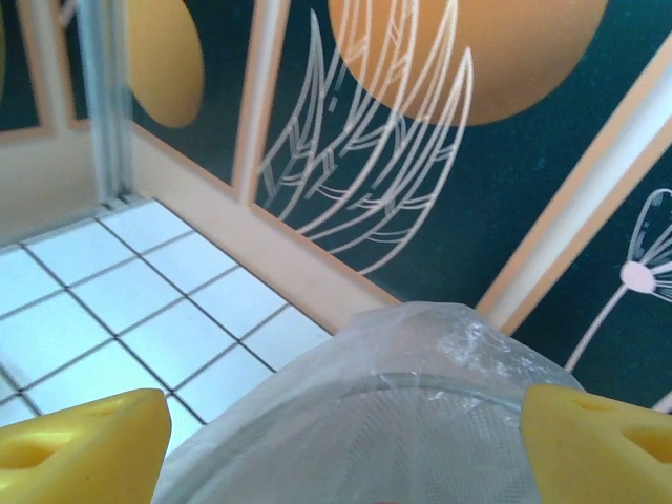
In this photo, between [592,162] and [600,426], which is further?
[592,162]

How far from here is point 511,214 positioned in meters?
0.374

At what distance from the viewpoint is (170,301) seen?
1.763ft

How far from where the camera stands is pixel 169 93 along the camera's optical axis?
1.840 feet

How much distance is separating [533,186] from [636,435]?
12.66 inches

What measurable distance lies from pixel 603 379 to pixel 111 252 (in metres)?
0.607

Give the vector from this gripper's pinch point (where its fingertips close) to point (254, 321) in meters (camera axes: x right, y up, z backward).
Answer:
(-0.110, -0.052, -0.457)

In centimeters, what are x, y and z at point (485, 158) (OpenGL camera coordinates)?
(13.2, 8.7, -36.5)

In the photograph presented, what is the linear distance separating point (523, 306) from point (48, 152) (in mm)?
657

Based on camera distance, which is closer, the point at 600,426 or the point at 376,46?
the point at 600,426

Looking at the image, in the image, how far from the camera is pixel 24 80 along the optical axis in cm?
52.1

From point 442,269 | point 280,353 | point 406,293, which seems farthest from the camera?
point 280,353

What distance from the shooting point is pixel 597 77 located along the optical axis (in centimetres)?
29.8

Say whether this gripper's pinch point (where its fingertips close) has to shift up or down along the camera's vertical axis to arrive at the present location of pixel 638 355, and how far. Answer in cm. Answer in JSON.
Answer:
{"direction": "down", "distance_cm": 5.3}

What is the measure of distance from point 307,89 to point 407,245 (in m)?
0.197

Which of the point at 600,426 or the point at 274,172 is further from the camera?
the point at 274,172

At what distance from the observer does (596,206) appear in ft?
1.091

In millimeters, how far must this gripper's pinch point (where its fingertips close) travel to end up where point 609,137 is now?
322

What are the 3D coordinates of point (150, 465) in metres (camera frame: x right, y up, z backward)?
(-0.039, -0.044, -0.086)

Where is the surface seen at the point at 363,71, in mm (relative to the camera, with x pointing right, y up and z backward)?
(27, 176, -395)

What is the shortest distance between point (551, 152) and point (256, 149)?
0.330m

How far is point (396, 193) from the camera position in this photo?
1.414 feet

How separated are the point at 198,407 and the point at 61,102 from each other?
18.18 inches

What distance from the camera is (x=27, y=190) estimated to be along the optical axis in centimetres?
59.5

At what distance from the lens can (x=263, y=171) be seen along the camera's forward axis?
1.717 ft

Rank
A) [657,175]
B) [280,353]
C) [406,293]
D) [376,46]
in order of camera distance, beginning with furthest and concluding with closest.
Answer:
[280,353] > [406,293] > [376,46] > [657,175]

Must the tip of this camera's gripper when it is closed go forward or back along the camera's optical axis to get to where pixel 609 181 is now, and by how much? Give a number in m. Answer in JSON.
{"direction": "forward", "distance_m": 0.227}
